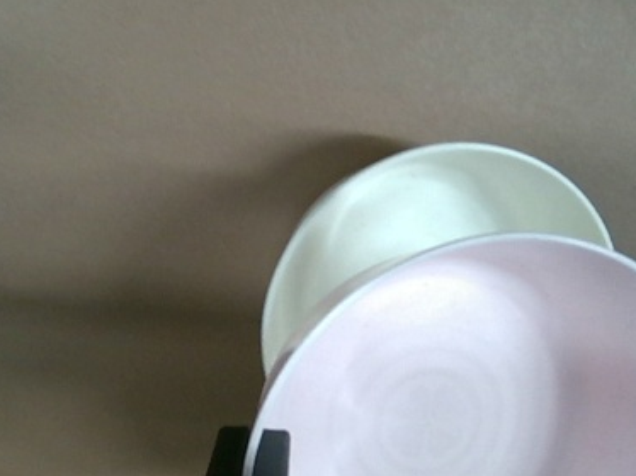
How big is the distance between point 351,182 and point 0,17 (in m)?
0.124

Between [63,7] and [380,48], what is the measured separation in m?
0.104

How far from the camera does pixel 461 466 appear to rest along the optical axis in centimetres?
18.6

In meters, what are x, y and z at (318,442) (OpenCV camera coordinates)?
(0.000, 0.055, 0.176)

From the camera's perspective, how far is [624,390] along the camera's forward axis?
0.174 metres

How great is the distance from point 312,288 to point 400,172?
1.94 inches

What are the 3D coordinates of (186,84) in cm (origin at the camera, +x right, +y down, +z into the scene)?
(-4.4, -5.2, 22.0)

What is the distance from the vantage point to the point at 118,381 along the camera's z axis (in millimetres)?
241

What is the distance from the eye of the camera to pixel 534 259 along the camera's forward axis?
163 millimetres

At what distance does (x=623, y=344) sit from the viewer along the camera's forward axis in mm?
170

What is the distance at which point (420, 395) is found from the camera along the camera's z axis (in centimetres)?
18.2

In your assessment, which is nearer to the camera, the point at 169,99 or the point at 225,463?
the point at 225,463

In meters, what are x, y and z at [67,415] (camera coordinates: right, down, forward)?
(-0.094, 0.066, 0.241)

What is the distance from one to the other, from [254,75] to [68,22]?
0.062m

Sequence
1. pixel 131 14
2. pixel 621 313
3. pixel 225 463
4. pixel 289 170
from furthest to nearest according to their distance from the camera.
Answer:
pixel 289 170
pixel 131 14
pixel 621 313
pixel 225 463

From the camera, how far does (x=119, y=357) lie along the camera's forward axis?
238 mm

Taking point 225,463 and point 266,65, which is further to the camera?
point 266,65

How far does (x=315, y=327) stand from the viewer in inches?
6.10

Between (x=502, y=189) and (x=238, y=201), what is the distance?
9.0 centimetres

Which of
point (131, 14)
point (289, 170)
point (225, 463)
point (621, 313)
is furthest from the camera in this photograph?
point (289, 170)

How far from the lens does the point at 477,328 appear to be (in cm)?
17.9

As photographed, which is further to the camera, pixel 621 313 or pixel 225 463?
pixel 621 313
